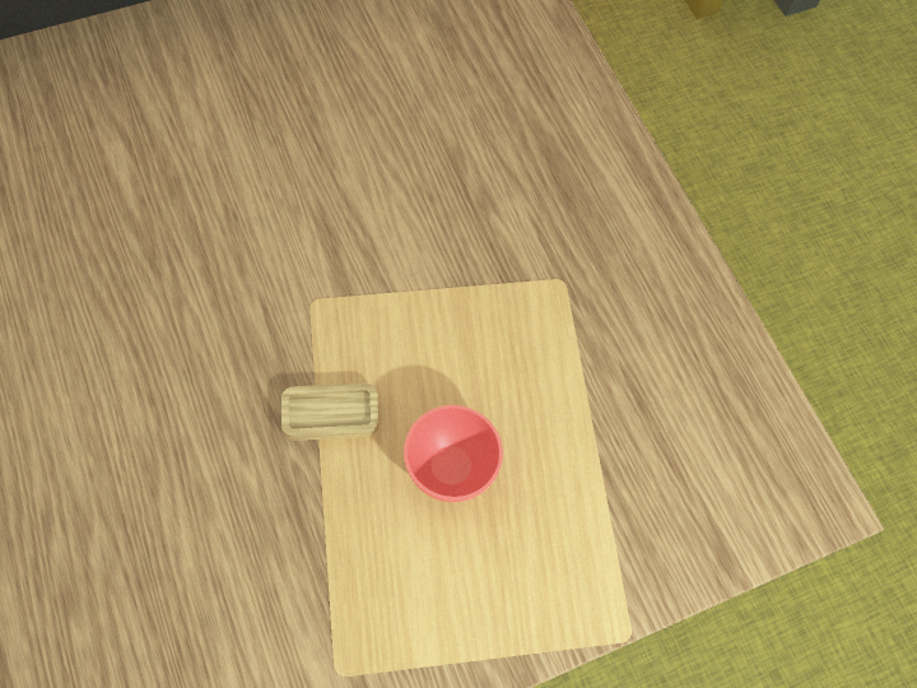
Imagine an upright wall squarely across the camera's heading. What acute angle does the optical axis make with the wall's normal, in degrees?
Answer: about 65 degrees
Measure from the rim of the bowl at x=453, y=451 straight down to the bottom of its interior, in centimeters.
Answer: about 5.1 centimeters
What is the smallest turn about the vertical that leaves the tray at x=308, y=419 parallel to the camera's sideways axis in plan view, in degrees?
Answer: about 4 degrees
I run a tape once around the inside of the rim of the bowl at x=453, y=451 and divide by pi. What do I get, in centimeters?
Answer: about 10.4 centimeters
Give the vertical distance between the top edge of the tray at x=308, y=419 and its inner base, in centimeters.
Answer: about 0.8 centimeters
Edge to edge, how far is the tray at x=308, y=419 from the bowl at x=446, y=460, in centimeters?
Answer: about 4.9 centimeters
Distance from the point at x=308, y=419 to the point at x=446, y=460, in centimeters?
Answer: about 17.0 centimeters
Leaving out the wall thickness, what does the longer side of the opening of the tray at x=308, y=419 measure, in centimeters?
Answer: about 9.6 centimeters
